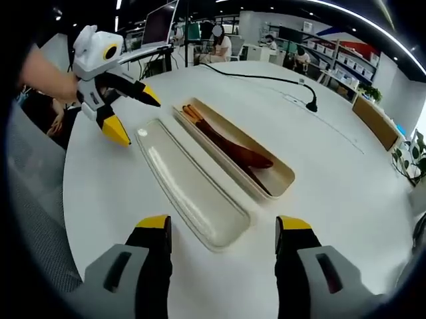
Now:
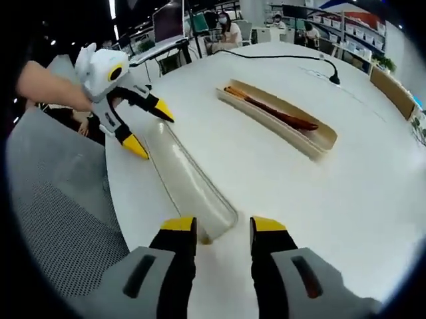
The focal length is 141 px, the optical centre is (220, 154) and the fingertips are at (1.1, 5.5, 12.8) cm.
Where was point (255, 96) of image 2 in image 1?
[211, 119]
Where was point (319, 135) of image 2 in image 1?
[275, 174]
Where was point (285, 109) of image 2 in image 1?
[240, 139]
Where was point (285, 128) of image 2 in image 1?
[231, 164]
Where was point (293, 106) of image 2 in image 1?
[249, 137]
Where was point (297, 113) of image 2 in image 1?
[253, 146]
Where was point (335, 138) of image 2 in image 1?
[292, 180]
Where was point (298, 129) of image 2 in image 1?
[246, 167]
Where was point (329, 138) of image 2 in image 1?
[286, 178]
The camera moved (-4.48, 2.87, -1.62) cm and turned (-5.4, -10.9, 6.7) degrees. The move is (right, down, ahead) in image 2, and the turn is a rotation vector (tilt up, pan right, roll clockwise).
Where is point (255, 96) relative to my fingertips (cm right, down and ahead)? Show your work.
Match in image 1: (211, 119)
Lens distortion: too large to triangulate
Depth ≈ 24.2 cm
Right of the camera ≈ 6.6 cm
Down from the camera ≈ -11.1 cm
From the fingertips = (right, down, depth) - fingertips = (6.6, -11.1, 24.2) - (1.1, 5.5, 12.8) = (5.5, -16.6, 11.4) cm
Between the fingers? no
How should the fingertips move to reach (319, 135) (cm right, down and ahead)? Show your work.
Match in image 1: (275, 174)
Lens distortion: too large to triangulate
Depth ≈ 16.3 cm
Right of the camera ≈ 14.1 cm
Down from the camera ≈ -2.7 cm
From the fingertips = (right, down, depth) - fingertips = (14.1, -2.7, 16.3) - (1.1, 5.5, 12.8) = (13.0, -8.2, 3.5) cm
Between the fingers? no
